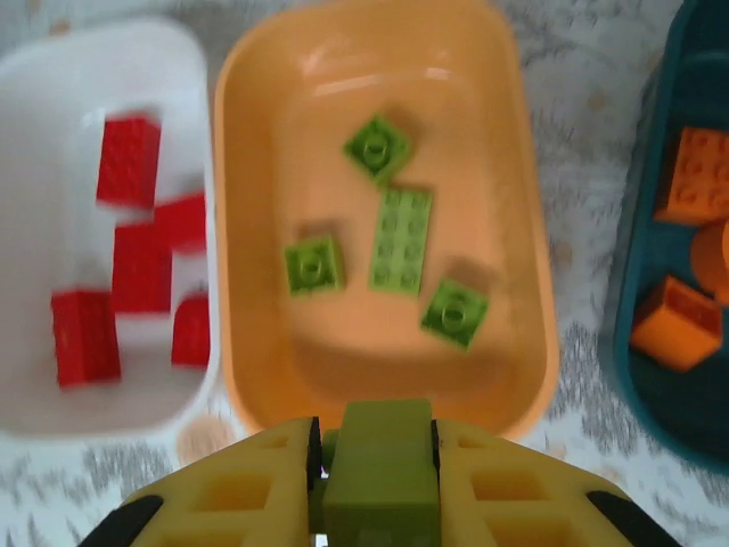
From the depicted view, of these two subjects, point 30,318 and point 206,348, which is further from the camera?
point 30,318

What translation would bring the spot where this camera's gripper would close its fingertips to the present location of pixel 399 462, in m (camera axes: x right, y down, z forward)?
(0.004, -0.004, -0.019)

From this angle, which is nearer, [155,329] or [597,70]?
[597,70]

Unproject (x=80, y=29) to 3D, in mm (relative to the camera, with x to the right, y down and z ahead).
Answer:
(-230, -195, 351)

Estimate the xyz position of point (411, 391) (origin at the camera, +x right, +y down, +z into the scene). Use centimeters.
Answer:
(2.7, 7.2, 26.9)

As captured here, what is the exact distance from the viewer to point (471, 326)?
0.813ft

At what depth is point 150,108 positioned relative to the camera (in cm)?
32.2

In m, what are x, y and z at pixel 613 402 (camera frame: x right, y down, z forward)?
(0.141, 0.074, 0.253)

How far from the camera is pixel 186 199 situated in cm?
27.7

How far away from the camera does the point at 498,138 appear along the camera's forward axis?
270mm

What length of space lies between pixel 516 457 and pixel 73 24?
1.467 ft

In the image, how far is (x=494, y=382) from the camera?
0.839 ft

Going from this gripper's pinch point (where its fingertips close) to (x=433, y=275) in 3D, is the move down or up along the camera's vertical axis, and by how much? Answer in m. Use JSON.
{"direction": "up", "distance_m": 0.034}

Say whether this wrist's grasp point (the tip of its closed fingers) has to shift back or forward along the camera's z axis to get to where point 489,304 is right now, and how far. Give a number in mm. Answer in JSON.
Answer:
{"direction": "forward", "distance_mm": 153}

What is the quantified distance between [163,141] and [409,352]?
23.1 cm

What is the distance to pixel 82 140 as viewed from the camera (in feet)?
1.064

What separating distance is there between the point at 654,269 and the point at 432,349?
136mm

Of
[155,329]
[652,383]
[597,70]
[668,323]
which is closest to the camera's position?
[668,323]

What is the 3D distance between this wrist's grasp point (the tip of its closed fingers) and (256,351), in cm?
16.8

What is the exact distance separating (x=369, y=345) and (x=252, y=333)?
73mm

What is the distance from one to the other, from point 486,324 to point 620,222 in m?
0.097

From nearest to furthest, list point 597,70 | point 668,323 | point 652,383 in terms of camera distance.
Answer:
point 668,323
point 652,383
point 597,70

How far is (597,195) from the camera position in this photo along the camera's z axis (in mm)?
269

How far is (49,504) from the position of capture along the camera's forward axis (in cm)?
30.5

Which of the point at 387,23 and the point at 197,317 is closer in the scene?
the point at 387,23

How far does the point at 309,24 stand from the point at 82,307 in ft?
0.737

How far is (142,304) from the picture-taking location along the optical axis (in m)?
0.287
